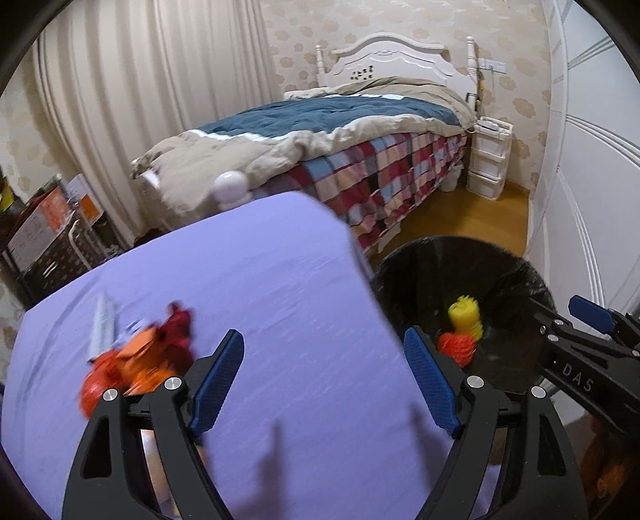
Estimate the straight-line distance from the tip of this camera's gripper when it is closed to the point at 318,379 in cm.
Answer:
4.3

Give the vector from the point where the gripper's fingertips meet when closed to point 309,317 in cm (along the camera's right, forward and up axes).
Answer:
(-1.1, 5.9, -0.3)

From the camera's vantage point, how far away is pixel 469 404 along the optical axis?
2.42 inches

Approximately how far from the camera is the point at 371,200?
713 millimetres

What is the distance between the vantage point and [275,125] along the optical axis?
629mm

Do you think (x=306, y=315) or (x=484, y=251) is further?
(x=484, y=251)

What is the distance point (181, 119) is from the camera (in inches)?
55.14

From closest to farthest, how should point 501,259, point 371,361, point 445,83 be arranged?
point 371,361 < point 501,259 < point 445,83

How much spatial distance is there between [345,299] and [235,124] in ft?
3.383

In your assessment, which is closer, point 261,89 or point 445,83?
point 445,83

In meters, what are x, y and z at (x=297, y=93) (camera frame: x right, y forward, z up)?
(-0.215, 1.675, 1.475)

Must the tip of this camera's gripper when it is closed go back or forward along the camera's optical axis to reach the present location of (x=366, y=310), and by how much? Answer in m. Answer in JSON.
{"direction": "forward", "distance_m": 0.056}

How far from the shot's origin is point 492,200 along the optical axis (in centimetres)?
143.0

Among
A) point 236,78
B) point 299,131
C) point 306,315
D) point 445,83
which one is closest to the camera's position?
point 306,315

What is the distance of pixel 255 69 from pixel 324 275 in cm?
243.3

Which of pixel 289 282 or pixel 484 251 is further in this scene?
pixel 484 251

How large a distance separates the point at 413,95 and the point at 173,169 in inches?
59.24

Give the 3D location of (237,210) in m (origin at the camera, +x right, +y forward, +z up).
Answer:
(-0.128, 0.345, 0.087)

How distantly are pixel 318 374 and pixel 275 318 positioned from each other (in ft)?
0.202

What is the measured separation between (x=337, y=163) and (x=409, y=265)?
338 mm

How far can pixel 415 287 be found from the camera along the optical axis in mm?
375

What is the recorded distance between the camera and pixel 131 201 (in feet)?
4.619

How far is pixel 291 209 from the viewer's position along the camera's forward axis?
0.319 metres

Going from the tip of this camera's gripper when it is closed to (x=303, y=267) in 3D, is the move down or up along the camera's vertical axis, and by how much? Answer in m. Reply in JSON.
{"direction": "up", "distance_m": 0.036}

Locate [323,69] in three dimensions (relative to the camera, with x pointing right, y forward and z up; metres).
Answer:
(0.008, 1.904, 2.050)

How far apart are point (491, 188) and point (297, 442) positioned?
6.158ft

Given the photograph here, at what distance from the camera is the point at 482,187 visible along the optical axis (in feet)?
4.690
